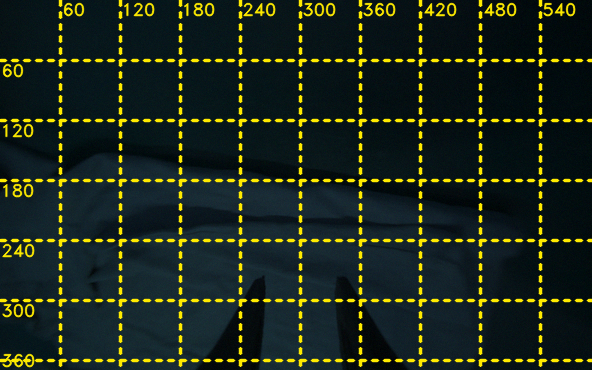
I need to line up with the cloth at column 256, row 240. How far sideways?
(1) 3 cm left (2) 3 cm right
1

